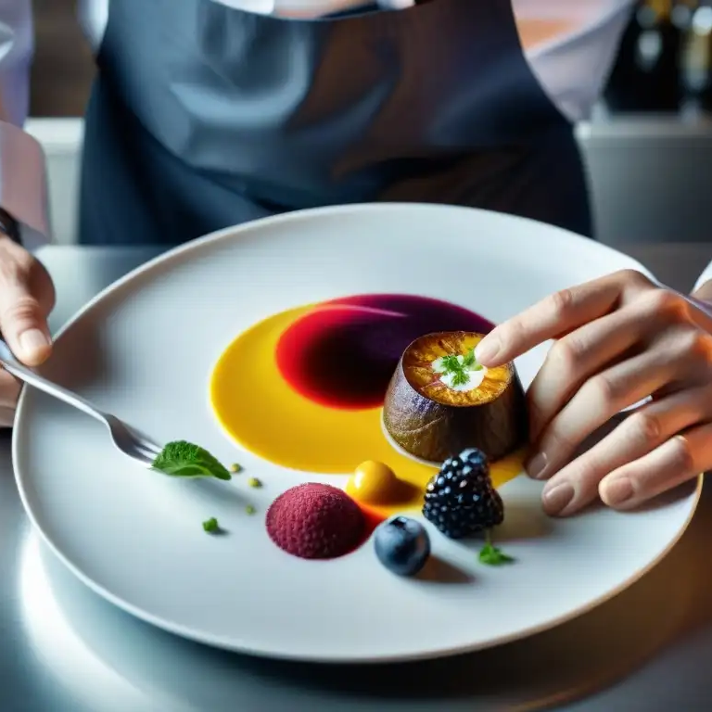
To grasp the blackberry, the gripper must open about 3.1 cm.
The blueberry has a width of 2.4 cm.
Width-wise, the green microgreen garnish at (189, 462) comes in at 1.5 cm.
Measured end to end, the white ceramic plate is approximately 29.4 cm.
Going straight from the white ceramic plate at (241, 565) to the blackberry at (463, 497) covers 9.4 cm.
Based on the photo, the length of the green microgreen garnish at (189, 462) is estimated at 3.1 cm.
